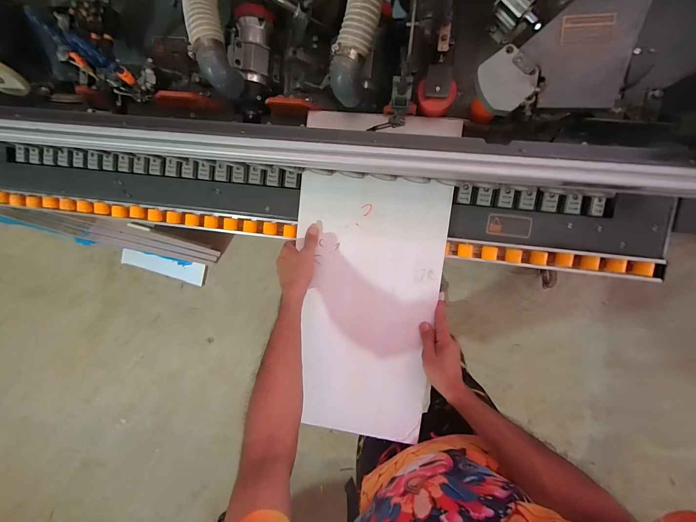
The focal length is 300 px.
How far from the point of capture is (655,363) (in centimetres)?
121.9

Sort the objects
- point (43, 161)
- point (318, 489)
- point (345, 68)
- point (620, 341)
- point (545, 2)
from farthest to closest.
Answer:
point (318, 489) → point (620, 341) → point (43, 161) → point (545, 2) → point (345, 68)

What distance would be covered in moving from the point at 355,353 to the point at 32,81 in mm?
892

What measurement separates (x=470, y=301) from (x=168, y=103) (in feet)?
4.184

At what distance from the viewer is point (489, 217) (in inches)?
22.95

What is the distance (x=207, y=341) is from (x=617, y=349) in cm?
179.6

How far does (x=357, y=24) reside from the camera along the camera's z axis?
0.467 m

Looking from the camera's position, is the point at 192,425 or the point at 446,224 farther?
the point at 192,425

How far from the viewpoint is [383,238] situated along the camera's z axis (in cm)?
59.6

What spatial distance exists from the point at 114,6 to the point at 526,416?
185.3 centimetres

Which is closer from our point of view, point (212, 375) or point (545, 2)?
point (545, 2)

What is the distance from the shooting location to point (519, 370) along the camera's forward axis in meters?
1.330

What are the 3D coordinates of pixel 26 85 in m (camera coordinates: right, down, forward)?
(-0.663, -0.361, 0.626)

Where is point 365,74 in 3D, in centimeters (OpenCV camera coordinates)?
(3.4, -35.2, 57.4)

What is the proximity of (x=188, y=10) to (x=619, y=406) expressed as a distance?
1900 mm

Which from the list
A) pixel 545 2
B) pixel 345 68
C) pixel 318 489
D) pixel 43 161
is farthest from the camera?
pixel 318 489

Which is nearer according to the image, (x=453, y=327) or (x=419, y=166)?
(x=419, y=166)

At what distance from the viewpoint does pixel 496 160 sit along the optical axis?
478mm

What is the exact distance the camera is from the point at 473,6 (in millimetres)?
566

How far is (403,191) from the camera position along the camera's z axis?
1.894 feet

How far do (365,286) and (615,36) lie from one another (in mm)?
540

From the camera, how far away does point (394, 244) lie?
23.40 inches

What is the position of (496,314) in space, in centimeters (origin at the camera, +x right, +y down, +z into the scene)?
(65.2, 23.7, 133.5)
